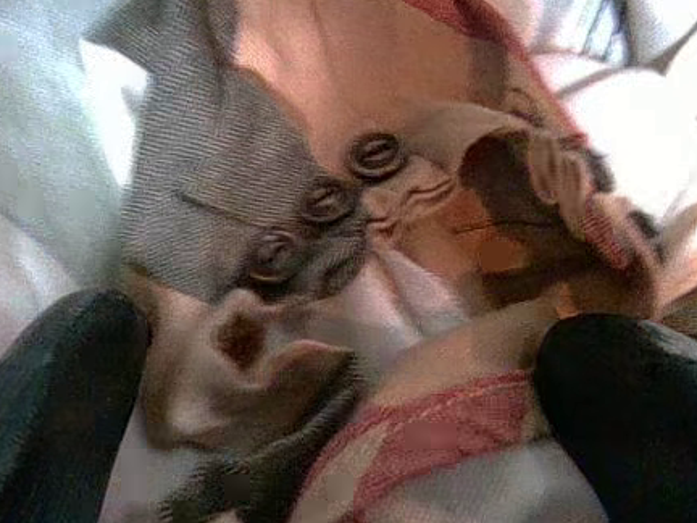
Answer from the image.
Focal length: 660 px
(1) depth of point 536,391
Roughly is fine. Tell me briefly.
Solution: Roughly 99 mm from the viewpoint.
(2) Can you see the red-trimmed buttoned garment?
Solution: yep
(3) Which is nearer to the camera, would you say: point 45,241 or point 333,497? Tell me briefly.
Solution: Point 333,497, I think.
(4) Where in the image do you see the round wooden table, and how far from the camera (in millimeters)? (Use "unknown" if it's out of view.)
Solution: unknown
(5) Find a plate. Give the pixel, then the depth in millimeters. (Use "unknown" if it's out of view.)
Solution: unknown
